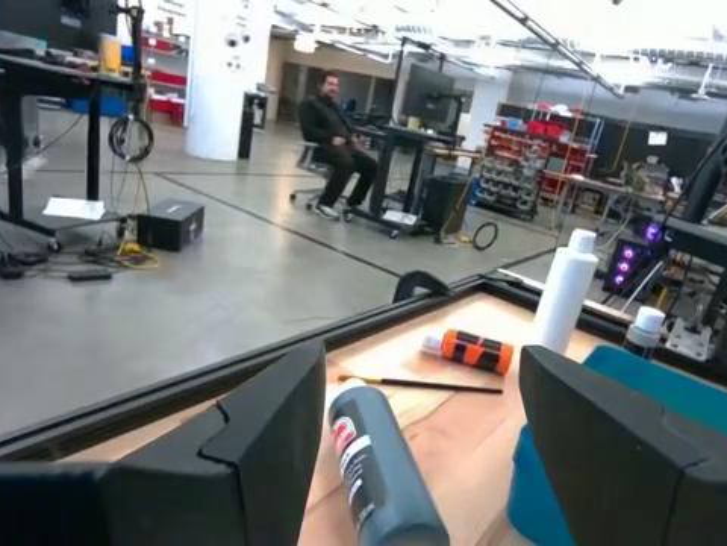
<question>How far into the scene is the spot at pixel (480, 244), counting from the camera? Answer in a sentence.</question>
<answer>Its depth is about 4.52 m.</answer>
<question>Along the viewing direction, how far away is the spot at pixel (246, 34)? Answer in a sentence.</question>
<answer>It's roughly 5.13 m from the lens.</answer>
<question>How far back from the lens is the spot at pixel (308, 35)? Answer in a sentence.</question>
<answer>The camera is 5.50 m from the spot at pixel (308, 35).</answer>
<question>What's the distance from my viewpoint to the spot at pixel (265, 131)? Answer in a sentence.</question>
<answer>The depth is 6.02 m.</answer>
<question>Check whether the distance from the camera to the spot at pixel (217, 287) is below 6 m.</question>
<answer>Yes.</answer>
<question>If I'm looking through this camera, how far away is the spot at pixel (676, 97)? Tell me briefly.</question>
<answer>Close to 4.72 m.</answer>
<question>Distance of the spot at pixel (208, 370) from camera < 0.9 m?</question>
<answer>Yes.</answer>
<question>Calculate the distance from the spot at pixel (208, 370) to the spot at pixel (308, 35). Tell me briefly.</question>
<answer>Around 5.79 m.</answer>
